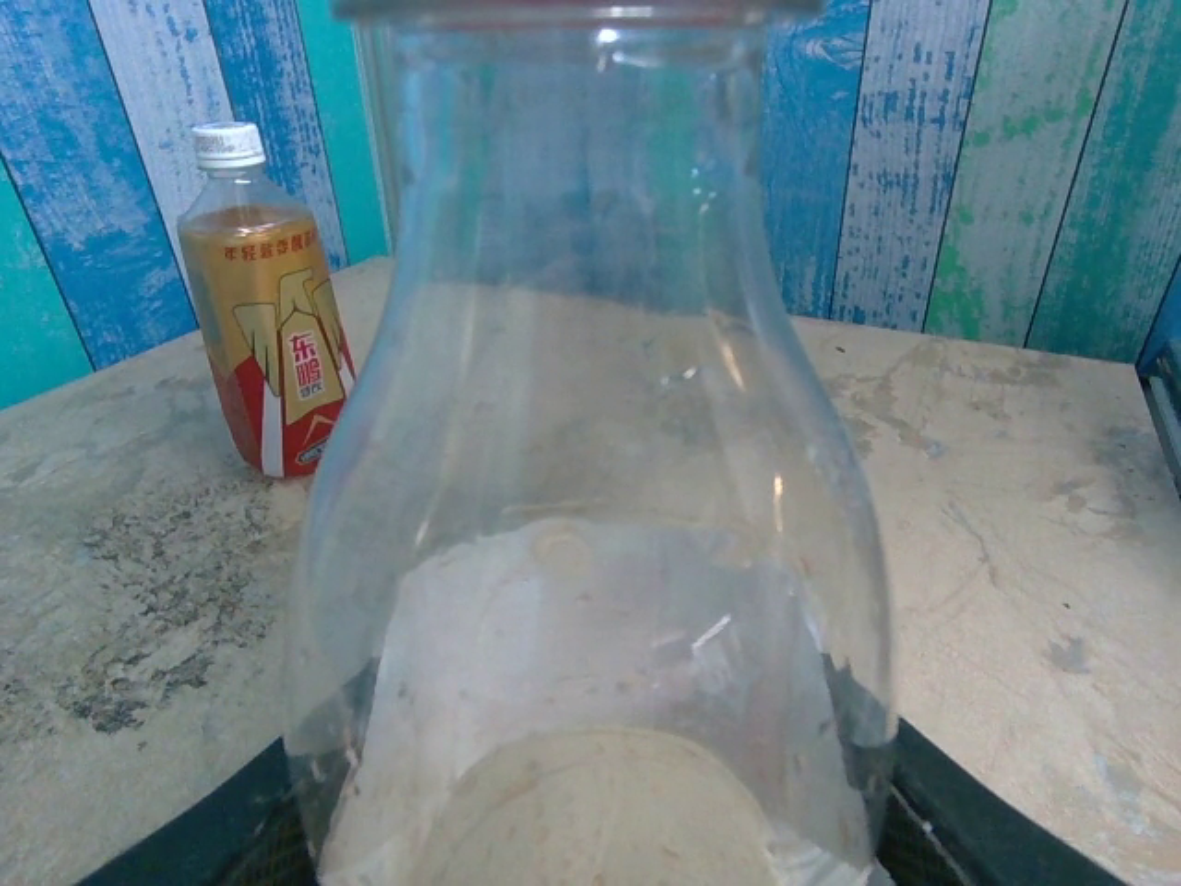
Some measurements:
Q: Check whether the amber bottle measures more than 20cm from side to side.
A: No.
Q: What is the longest dimension of the amber bottle?
A: 18.3cm.
Q: How much distance separates the camera from the amber bottle?
A: 36.1cm.
